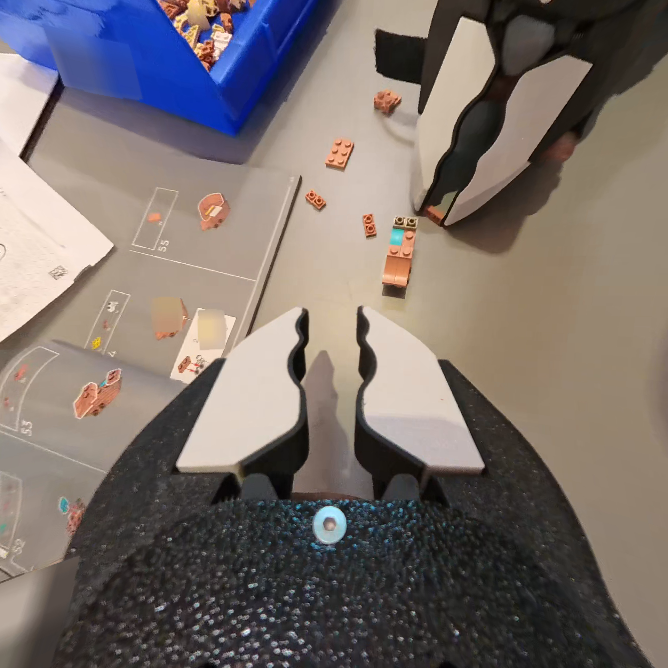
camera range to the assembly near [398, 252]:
7 inches
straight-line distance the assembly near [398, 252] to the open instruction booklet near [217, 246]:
6 inches
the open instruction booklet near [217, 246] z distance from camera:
9 inches
